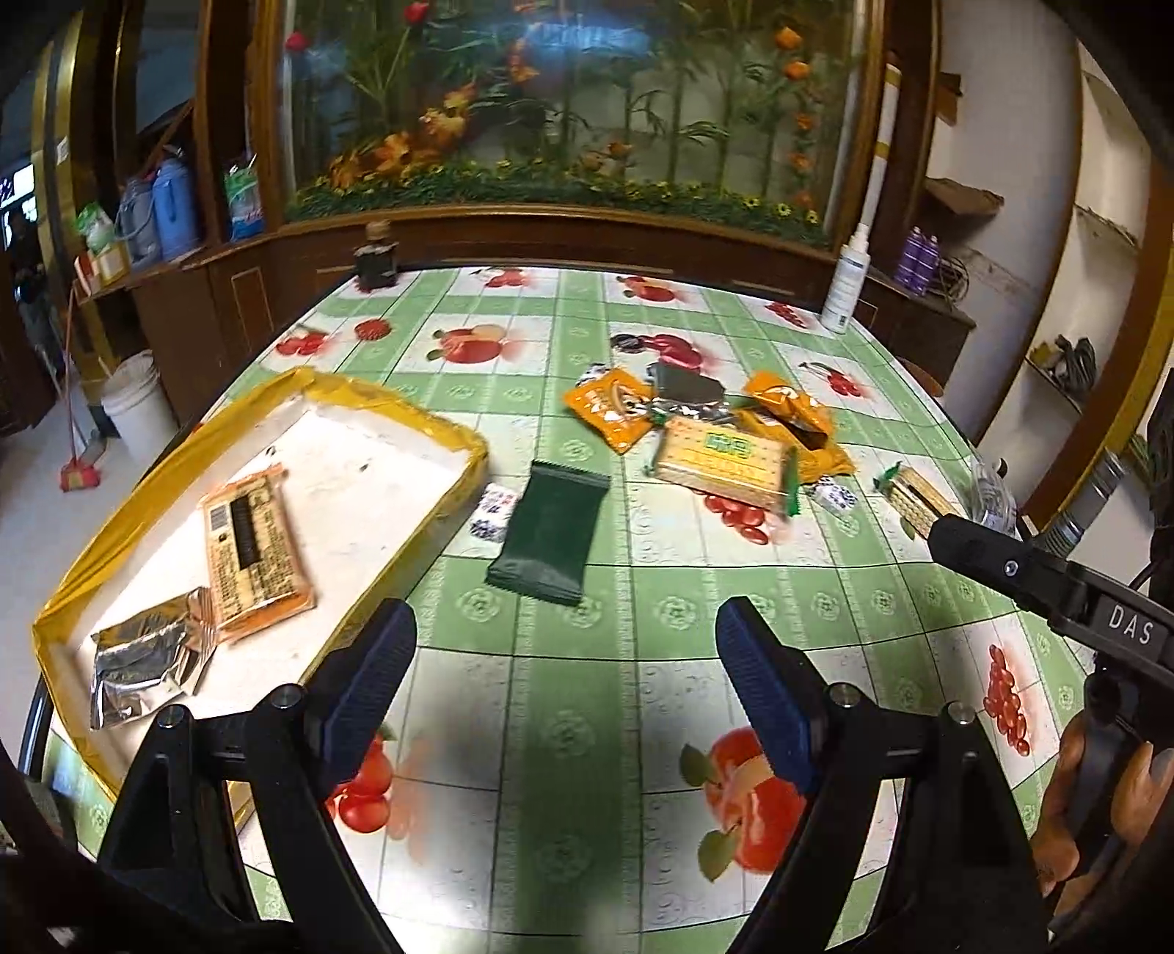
Question: Range to the orange cracker pack?
[A] 21.0 centimeters
[B] 9.9 centimeters
[C] 2.2 centimeters
[D] 4.7 centimeters
Answer: [A] 21.0 centimeters

Question: Quick one: is the dark green packet under 8 centimeters wide?
[A] No
[B] Yes
Answer: [B] Yes

Question: Looking at this photo, what's the depth of the dark green packet?
[A] 25.6 centimeters
[B] 7.3 centimeters
[C] 13.7 centimeters
Answer: [A] 25.6 centimeters

Question: Using depth, how far is the dark green packet seen at (550, 533) from the orange cracker pack seen at (253, 551)?
[A] 31.8 centimeters
[B] 17.4 centimeters
Answer: [B] 17.4 centimeters

